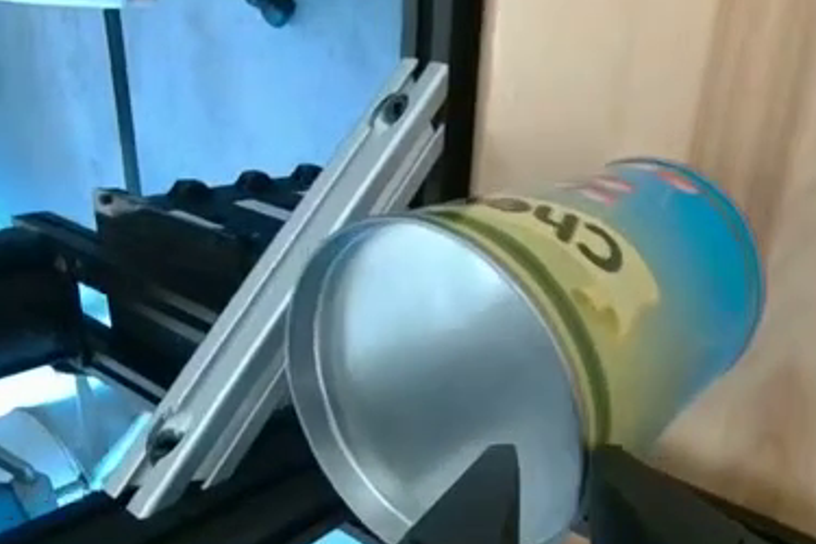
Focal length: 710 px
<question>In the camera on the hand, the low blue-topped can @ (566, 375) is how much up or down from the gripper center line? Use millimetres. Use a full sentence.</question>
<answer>Relative to where the jaws point in the wrist view, the low blue-topped can @ (566, 375) is 17 millimetres up.</answer>
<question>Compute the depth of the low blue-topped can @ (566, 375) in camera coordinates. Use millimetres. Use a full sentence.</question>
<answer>The picture puts the low blue-topped can @ (566, 375) at a depth of 101 millimetres.</answer>
